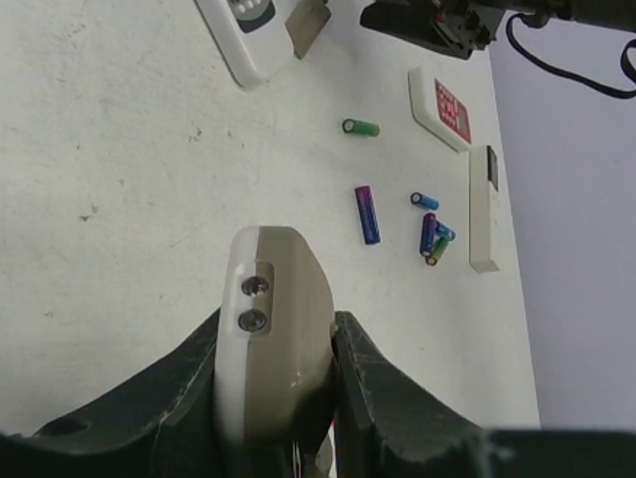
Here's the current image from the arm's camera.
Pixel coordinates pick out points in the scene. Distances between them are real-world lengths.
Say how far the spot at (301, 451) is from the spot at (465, 282).
=> roughly 52.0 centimeters
Depth reading at the spot at (392, 182)?
=> 48.1 centimeters or so.
The spot at (344, 6) and the spot at (465, 282): which of them is farther from the lens?
=> The spot at (465, 282), I'd say.
How far does the spot at (581, 249) lie from the point of view of this shot?
=> I'd estimate 78.5 centimeters.
how much behind the spot at (301, 451) is the spot at (373, 76)
=> Roughly 38.1 centimeters.
Estimate the distance from the camera to the spot at (400, 119).
=> Roughly 51.6 centimeters from the viewpoint.
